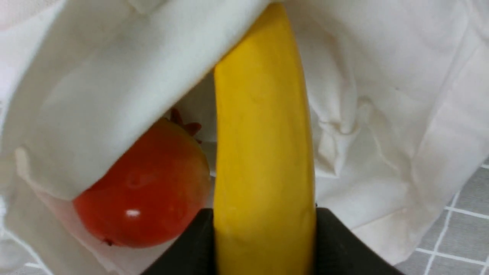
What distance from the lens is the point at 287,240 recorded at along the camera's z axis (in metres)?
0.085

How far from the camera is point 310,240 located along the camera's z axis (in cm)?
9.2

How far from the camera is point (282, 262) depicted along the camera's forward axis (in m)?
0.085

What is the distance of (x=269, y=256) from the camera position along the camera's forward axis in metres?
0.084

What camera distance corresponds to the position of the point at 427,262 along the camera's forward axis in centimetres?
28.2

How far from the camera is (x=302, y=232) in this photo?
0.088 m

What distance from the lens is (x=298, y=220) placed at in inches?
3.44
